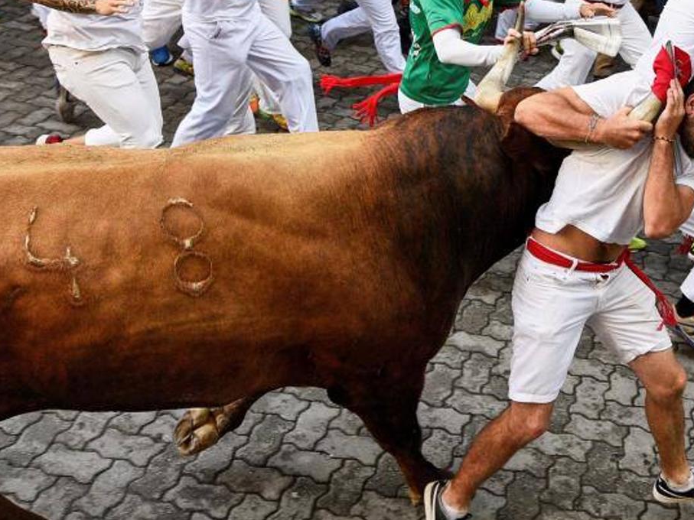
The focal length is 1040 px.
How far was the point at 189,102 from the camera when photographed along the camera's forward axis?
806 centimetres

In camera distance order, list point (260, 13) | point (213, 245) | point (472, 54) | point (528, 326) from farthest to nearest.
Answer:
1. point (260, 13)
2. point (472, 54)
3. point (528, 326)
4. point (213, 245)

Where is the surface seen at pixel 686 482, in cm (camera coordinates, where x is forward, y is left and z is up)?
(422, -141, -92)

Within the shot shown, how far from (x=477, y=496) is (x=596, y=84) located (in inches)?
72.9

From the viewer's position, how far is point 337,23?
844 centimetres

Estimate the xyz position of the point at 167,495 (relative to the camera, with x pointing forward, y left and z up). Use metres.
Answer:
(4.41, 0.76, -1.00)

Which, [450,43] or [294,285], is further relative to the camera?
[450,43]

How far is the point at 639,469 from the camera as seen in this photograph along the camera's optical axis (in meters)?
4.57

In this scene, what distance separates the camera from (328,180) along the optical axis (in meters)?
3.32

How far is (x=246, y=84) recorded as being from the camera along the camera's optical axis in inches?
256

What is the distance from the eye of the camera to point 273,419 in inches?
191

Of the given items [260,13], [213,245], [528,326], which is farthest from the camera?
[260,13]

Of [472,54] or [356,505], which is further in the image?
[472,54]

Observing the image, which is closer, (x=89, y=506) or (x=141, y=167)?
(x=141, y=167)

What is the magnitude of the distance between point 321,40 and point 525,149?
526 centimetres

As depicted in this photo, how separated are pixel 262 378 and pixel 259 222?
2.01 feet

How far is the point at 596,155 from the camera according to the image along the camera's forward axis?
3.49 metres

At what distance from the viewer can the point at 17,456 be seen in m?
4.63

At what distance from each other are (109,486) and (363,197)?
1.95 meters

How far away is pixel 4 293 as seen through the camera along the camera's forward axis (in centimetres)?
303

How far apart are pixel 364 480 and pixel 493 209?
59.2 inches

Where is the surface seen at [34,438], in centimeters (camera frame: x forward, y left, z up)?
(473, 142, -81)

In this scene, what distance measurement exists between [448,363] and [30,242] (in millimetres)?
2717
